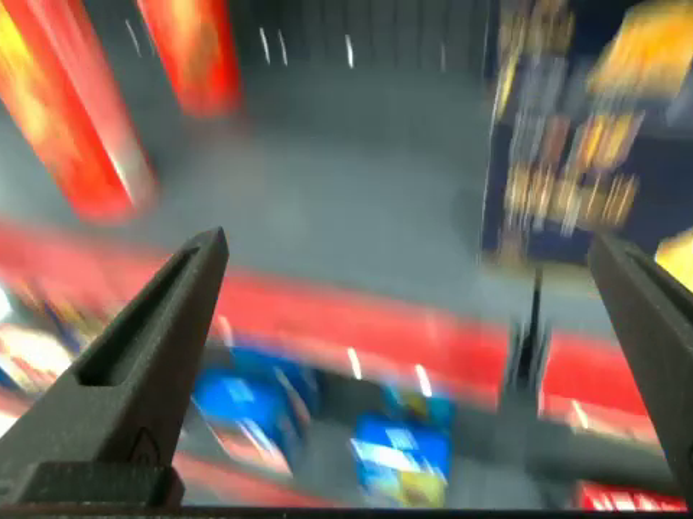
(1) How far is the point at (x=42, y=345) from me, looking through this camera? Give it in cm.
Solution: ~67.3 cm.
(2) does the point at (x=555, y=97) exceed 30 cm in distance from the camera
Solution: No.
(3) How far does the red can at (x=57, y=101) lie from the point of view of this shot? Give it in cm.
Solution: ~31.1 cm.
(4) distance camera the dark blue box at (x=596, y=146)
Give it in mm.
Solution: ~200 mm.
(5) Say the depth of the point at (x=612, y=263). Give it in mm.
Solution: ~108 mm.
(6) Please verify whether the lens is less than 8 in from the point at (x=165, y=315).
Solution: Yes.
